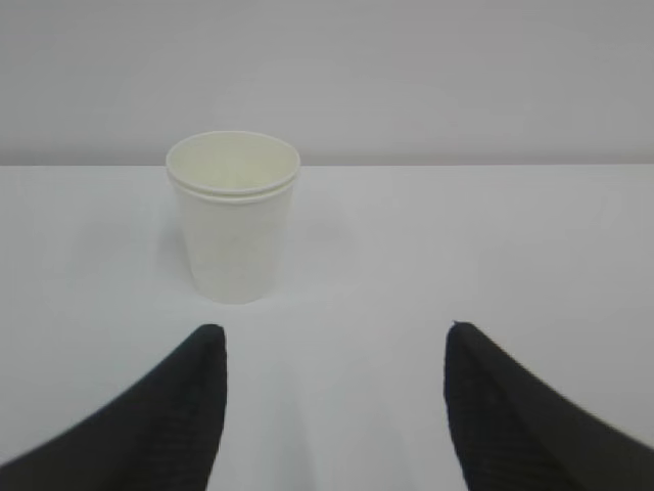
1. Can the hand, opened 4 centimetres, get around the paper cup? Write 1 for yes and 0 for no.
0
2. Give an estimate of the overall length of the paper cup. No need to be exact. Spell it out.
Ten centimetres.
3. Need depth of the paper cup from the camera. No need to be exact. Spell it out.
Thirty-two centimetres.
